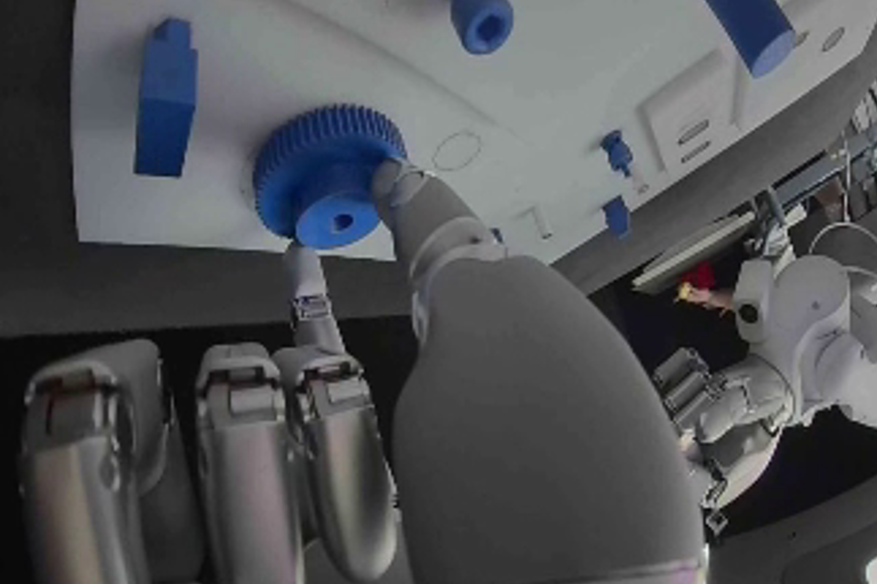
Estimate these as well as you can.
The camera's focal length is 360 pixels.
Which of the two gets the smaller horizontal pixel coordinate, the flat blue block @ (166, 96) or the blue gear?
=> the flat blue block
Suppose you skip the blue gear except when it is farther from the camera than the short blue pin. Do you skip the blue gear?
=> no
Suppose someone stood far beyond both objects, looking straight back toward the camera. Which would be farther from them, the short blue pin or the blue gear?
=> the short blue pin
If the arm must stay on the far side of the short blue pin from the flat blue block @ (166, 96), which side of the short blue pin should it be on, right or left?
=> right
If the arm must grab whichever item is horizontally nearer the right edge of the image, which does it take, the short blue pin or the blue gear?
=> the short blue pin
